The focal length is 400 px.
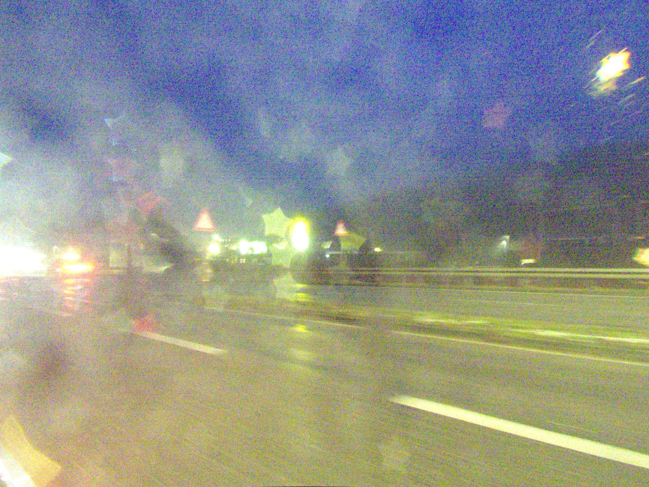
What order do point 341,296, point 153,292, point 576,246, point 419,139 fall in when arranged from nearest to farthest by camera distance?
1. point 419,139
2. point 341,296
3. point 153,292
4. point 576,246

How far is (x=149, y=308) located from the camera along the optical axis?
11.0 meters

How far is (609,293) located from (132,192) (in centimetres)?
4998

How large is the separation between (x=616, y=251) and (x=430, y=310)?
14038 millimetres

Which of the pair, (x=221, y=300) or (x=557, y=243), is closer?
(x=221, y=300)

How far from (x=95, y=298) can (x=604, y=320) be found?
15.0 metres

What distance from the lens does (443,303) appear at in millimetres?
11089

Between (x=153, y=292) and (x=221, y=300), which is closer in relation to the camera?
(x=221, y=300)

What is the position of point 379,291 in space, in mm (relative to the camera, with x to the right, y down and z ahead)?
(2089, 1772, 15643)

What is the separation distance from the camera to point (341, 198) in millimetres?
19781

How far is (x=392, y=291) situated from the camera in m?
14.8

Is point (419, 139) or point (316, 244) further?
point (316, 244)

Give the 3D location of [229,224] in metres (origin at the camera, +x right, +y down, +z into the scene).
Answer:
(-3.19, -0.62, 13.46)

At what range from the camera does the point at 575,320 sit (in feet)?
26.6

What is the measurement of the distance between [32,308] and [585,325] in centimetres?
1322

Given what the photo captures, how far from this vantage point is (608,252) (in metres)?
18.5

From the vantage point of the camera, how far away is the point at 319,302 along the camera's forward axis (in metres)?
10.6

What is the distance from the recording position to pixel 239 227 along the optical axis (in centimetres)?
1346

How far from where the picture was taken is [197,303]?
1228cm

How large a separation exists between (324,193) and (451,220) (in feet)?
85.3

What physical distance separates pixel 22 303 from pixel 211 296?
19.5 feet

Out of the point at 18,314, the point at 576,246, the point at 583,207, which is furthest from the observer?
the point at 583,207

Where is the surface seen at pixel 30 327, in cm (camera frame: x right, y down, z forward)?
(-589, 164, 787)
